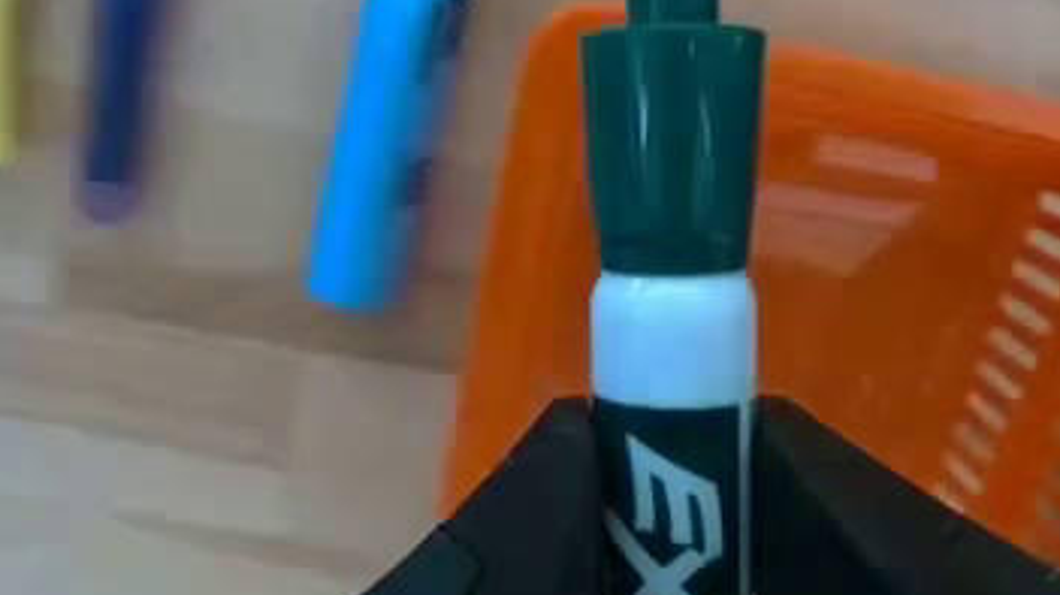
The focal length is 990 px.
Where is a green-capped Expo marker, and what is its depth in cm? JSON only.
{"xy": [665, 351], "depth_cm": 8.6}
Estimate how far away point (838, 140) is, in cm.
18.9
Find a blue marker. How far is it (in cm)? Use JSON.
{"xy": [415, 34], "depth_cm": 16.8}
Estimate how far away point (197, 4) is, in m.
0.174
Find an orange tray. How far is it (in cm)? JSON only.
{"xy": [1055, 291], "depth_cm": 19.3}
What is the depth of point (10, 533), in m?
0.210
